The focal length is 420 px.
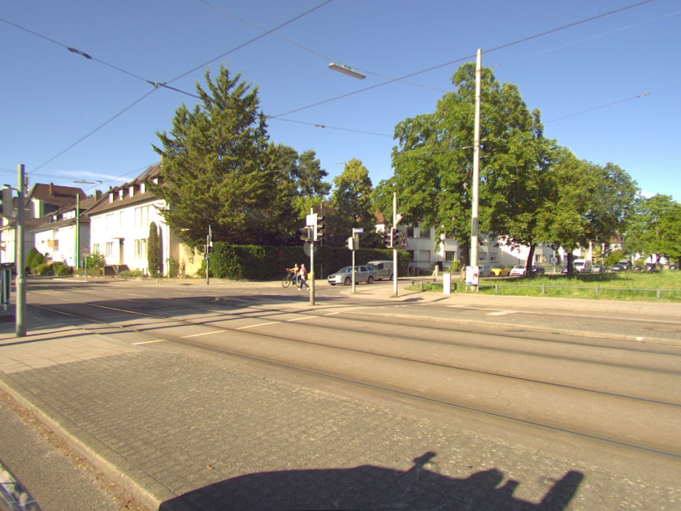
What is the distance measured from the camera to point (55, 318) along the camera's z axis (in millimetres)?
11290

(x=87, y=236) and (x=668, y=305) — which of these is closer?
(x=668, y=305)

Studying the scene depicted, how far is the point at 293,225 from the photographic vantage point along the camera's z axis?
3776 centimetres

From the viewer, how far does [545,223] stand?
23.3 metres

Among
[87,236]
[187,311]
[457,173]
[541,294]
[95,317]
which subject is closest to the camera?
[95,317]

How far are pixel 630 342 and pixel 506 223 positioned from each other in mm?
19877

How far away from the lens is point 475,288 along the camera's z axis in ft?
68.2

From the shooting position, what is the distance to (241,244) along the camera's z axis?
35184mm

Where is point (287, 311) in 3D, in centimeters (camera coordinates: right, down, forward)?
(-161, 164, 1281)

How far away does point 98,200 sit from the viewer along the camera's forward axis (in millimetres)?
63871

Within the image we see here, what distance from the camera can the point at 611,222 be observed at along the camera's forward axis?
130 feet

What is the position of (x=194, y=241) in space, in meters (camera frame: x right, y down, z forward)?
(-11.60, -1.06, 33.36)

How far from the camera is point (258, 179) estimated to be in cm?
3328

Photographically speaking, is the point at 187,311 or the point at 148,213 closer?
the point at 187,311

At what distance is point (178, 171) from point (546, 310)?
96.3 ft

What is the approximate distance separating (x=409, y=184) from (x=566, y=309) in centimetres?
1166

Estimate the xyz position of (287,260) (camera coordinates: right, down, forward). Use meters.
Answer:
(-4.51, 0.41, 36.31)

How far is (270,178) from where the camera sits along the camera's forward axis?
125 feet

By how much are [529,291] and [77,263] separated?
54.7 metres

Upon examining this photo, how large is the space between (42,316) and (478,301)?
49.5 feet

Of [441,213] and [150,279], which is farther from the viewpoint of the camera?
[150,279]

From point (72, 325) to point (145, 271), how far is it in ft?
107

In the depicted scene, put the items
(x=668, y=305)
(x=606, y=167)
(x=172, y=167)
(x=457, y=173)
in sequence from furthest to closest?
(x=606, y=167)
(x=172, y=167)
(x=457, y=173)
(x=668, y=305)
